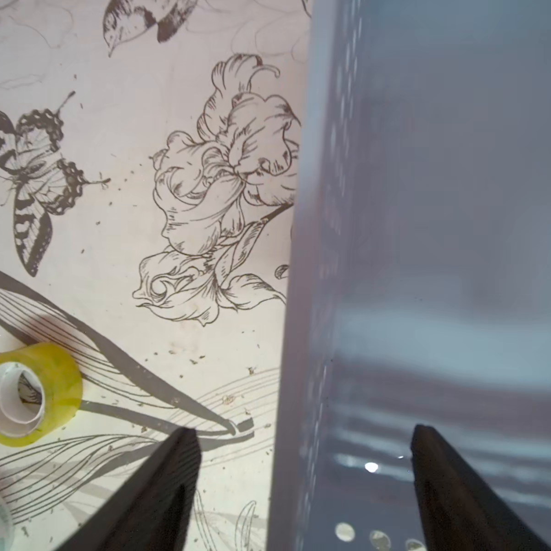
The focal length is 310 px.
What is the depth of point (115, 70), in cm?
16.3
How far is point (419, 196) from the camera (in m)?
0.14
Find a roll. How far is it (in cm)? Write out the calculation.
Position in the image: (22, 419)
Edge pixels: (7, 352), (47, 433)
Size in the image = √((47 − 7)² + (433 − 352)²) = 90 px
True size ≈ 4.3 cm
Depth = focal length × true size / size in the image = 310 × 4.3 / 90 = 14.8 cm
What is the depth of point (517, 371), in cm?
13.8
